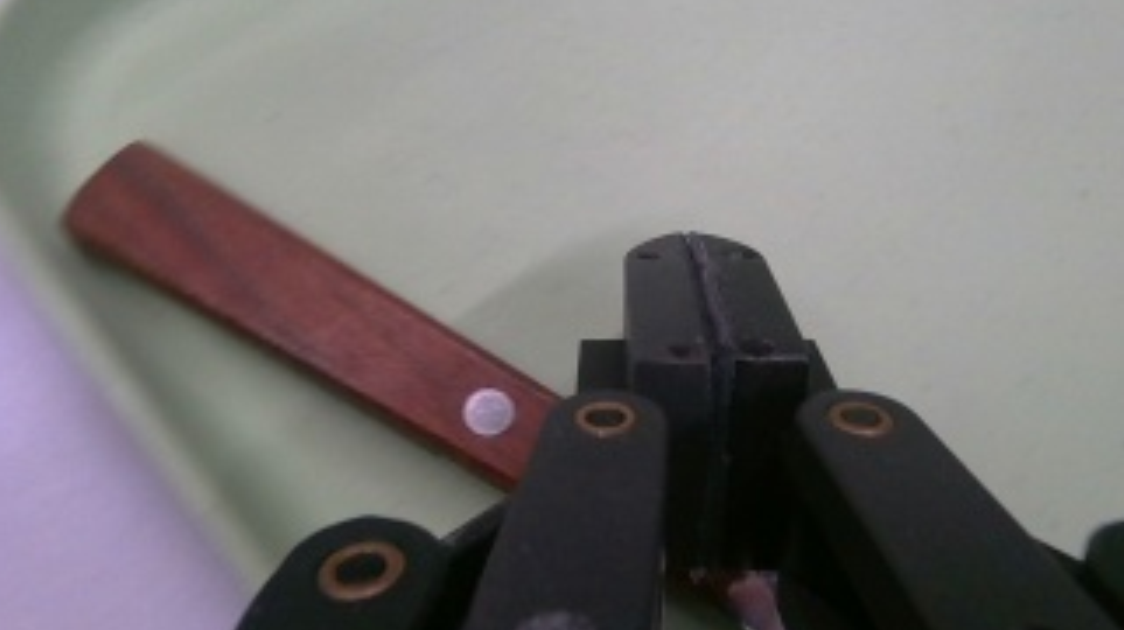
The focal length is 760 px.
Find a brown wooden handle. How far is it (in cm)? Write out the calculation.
Position in the image: (152, 215)
Edge pixels: (286, 355), (339, 264)
Apparent size = sqrt((339 - 286)^2 + (355 - 264)^2) = 105 px
Actual size ≈ 1.4 cm
Distance = focal length * actual size / apparent size = 760 * 1.4 / 105 = 10.1 cm
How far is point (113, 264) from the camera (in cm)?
9.8
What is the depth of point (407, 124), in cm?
12.0
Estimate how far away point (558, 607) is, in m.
0.050
